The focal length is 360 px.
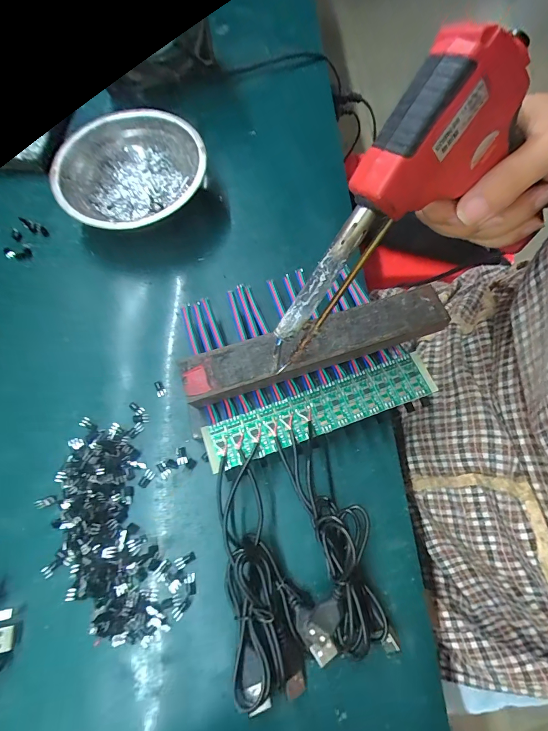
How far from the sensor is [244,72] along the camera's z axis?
1.214 ft

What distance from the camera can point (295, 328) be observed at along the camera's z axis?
0.210 metres

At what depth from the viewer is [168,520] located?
0.243 meters

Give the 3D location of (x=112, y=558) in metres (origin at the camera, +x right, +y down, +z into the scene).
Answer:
(-0.103, 0.123, 0.228)

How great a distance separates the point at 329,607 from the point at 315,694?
6.0 centimetres

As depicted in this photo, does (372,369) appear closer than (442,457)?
Yes

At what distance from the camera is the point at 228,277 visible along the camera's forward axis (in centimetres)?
30.7

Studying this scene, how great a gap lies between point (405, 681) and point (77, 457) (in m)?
0.252

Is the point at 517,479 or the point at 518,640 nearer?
the point at 517,479

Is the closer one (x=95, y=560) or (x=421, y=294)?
(x=95, y=560)

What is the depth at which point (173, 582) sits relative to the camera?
0.749ft

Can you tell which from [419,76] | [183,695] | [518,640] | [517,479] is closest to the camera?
[419,76]

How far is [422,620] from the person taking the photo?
0.729 ft

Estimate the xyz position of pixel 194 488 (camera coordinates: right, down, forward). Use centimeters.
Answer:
(-5.5, 8.6, 25.0)

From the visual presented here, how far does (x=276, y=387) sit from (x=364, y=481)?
0.295 ft

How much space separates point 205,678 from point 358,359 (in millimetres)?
221

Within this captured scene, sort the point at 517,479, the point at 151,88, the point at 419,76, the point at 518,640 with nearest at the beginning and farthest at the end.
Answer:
the point at 419,76, the point at 517,479, the point at 518,640, the point at 151,88

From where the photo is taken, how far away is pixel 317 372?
0.852 ft

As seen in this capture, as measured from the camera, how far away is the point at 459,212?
198mm

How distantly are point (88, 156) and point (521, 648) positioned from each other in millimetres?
545

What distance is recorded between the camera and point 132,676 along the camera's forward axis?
0.695 ft

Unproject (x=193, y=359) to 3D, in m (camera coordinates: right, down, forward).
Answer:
(-0.055, -0.004, 0.243)

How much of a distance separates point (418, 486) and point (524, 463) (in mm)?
87
